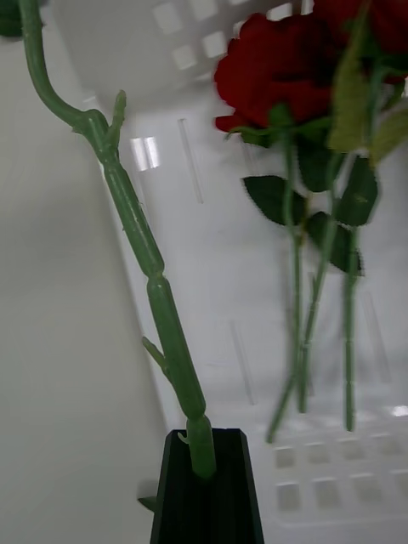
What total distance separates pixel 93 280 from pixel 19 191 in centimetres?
11.9

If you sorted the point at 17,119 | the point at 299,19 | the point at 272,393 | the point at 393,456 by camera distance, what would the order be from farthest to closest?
1. the point at 17,119
2. the point at 272,393
3. the point at 393,456
4. the point at 299,19

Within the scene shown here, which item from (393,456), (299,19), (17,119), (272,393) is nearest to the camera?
(299,19)

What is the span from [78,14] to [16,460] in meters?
0.403

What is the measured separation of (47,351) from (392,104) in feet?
1.173

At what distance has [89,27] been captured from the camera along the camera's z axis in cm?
21.4

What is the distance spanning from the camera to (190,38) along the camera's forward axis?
23.8 centimetres

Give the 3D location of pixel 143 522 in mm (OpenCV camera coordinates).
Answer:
(-55, 242, 321)

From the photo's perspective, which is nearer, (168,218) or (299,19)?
(299,19)

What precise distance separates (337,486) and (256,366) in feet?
0.320

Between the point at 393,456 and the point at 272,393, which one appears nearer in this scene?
the point at 393,456

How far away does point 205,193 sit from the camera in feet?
0.916

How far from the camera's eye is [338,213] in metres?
0.248

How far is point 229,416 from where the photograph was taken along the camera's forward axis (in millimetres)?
285

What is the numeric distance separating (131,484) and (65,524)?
92 millimetres

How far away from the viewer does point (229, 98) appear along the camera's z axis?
0.231m

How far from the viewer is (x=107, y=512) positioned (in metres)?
0.329

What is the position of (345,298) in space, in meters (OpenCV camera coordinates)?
(0.114, 0.020, 0.260)

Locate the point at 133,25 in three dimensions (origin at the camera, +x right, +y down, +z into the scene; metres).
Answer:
(-0.044, -0.164, 0.219)

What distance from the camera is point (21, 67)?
322 millimetres

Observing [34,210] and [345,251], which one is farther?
[34,210]

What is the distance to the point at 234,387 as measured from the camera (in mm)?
283

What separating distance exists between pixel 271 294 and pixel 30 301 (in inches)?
9.33
